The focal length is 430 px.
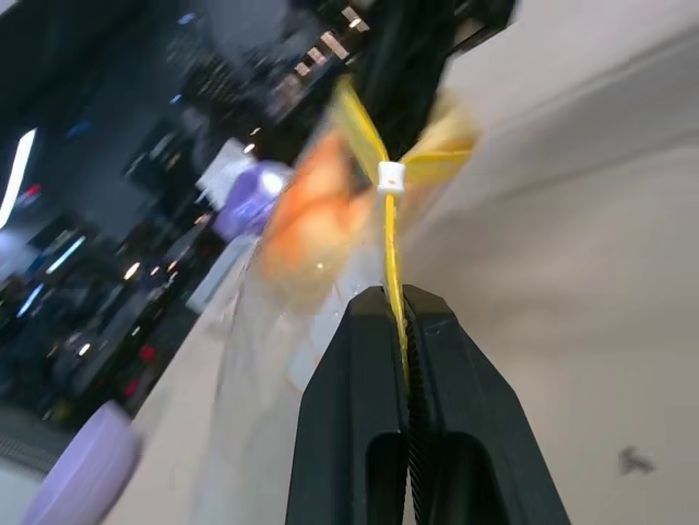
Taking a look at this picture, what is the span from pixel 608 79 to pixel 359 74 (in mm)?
173

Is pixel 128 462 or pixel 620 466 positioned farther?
pixel 128 462

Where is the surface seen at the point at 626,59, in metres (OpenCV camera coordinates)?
(0.151, -0.114, 0.240)

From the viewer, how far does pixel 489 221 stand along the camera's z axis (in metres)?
0.243

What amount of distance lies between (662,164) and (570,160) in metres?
0.050

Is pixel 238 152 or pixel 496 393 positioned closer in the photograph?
pixel 496 393

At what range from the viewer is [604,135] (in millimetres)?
215

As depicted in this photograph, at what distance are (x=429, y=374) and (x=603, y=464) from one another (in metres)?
0.096

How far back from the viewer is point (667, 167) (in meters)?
0.175

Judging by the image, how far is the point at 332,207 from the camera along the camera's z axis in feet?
0.450

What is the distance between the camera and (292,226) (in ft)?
0.491

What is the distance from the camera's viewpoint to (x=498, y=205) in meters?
0.246

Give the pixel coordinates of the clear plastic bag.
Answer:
[257, 362]

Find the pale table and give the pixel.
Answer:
(590, 329)

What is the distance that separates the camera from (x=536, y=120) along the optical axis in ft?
0.889

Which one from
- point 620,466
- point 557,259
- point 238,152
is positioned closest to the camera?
point 620,466

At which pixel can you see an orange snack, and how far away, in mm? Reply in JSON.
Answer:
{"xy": [311, 219], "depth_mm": 143}

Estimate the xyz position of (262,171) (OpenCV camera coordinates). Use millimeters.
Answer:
(-136, -145, 670)

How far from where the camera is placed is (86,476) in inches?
16.20

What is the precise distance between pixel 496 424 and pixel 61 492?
479mm
